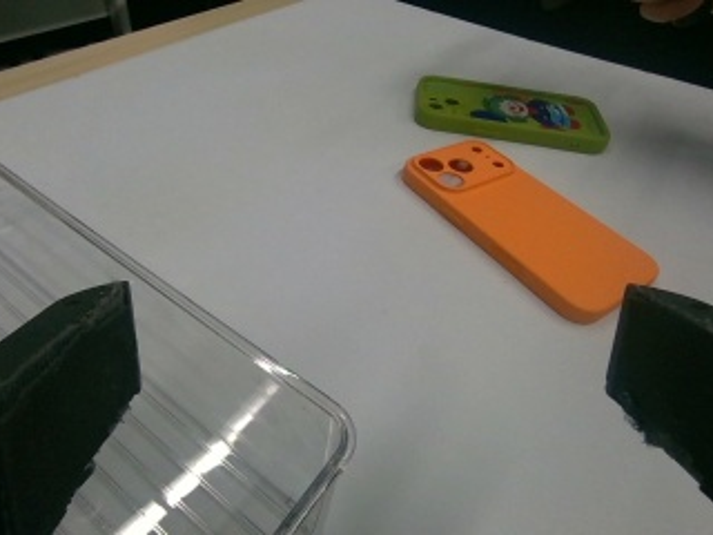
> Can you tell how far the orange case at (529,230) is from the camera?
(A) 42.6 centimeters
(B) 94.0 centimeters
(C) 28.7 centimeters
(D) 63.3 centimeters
(C) 28.7 centimeters
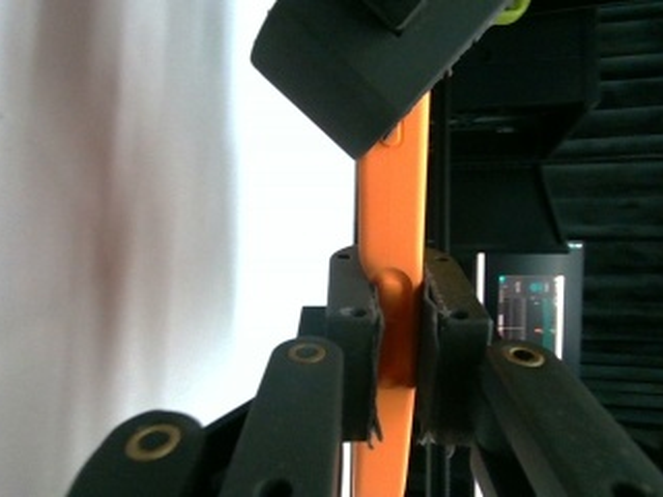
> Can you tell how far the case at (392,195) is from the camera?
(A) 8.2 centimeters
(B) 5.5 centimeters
(A) 8.2 centimeters
